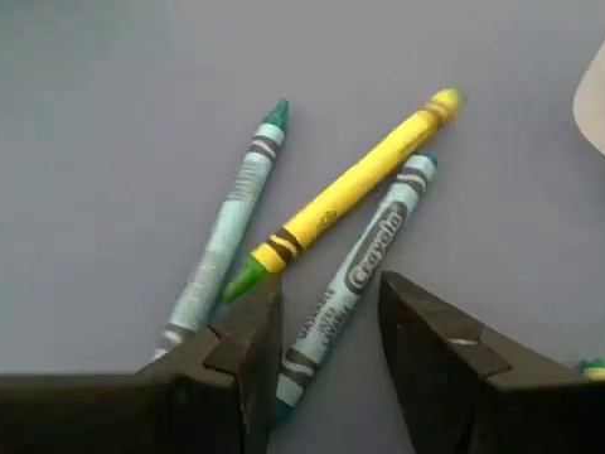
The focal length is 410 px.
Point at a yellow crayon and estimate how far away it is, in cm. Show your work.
Position in the image: (343, 189)
Opposite edges: (223, 298), (459, 95)
Apparent span = sqrt((459 - 223)^2 + (298 - 95)^2) = 311 px
Physical span ≈ 9.6 cm
Distance from the camera = focal length * physical span / apparent span = 410 * 9.6 / 311 = 12.7 cm
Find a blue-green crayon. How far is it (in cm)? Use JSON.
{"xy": [353, 267], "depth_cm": 10.9}
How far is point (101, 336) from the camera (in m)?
0.111
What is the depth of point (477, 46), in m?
0.147
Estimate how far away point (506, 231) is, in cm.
11.6
